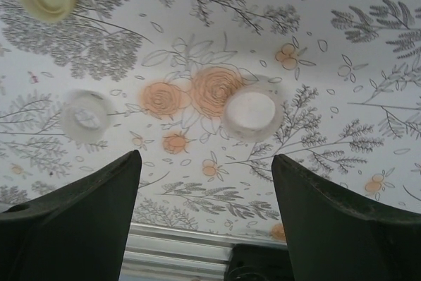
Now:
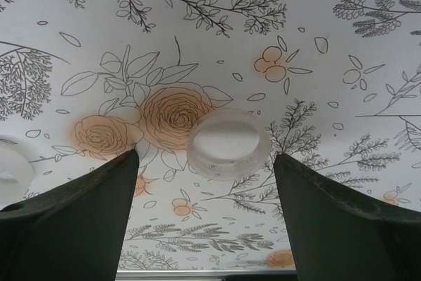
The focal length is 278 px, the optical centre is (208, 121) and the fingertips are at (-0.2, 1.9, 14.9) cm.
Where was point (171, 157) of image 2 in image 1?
[208, 122]
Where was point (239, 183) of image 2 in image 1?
[256, 151]
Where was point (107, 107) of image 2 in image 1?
[170, 77]
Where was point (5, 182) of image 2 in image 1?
[86, 129]
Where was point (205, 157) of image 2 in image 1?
[233, 125]
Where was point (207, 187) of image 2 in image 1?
[231, 151]
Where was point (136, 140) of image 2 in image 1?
[185, 105]
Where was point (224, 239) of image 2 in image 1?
[239, 204]
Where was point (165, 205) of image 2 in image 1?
[197, 164]
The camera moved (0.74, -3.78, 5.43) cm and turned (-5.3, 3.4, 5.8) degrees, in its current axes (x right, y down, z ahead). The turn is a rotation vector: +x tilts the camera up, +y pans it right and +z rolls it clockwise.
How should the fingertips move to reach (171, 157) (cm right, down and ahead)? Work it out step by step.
Same point in image 1: (208, 122)
Lens distortion: small
With the camera's turn undone = (208, 122) rotated by (5.3, -3.4, -5.8) degrees = (190, 97)
Parallax in y = 97 - 157 = -60 px
Pixels from centre = 97 - 121 = -24 px
Depth = (focal length · move down - pixels from centre · move ahead) / parallax = (278 · (-3.78) - (-24) · 5.43) / (-60) = (-1050.84 - (-130.32)) / (-60) = -920.52 / (-60) = 15.3 cm
Right of the camera = (x - centre x) · depth / focal length = (171 - 208) · 15.3 / 278 = -2.0 cm
Down from the camera = (y - centre y) · depth / focal length = (157 - 121) · 15.3 / 278 = 2.0 cm
From the fingertips = (right, down, depth) - fingertips = (-2.0, 2.0, 15.3) - (-0.2, 1.9, 14.9) = (-1.8, 0.1, 0.4) cm
Between the fingers? yes
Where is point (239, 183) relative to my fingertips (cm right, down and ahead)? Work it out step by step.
Same point in image 1: (256, 151)
Lens distortion: small
With the camera's turn undone = (256, 151) rotated by (5.3, -3.4, -5.8) degrees = (240, 121)
Parallax in y = 121 - 183 = -62 px
Pixels from centre = 121 - 121 = 0 px
Depth = (focal length · move down - pixels from centre · move ahead) / parallax = (278 · (-3.78) - 0 · 5.43) / (-62) = (-1050.84 - 0) / (-62) = -1050.84 / (-62) = 16.9 cm
Right of the camera = (x - centre x) · depth / focal length = (239 - 208) · 16.9 / 278 = 1.9 cm
Down from the camera = (y - centre y) · depth / focal length = (183 - 121) · 16.9 / 278 = 3.8 cm
From the fingertips = (right, down, depth) - fingertips = (1.9, 3.8, 16.9) - (-0.2, 1.9, 14.9) = (2.1, 1.9, 2.0) cm
Between the fingers? no
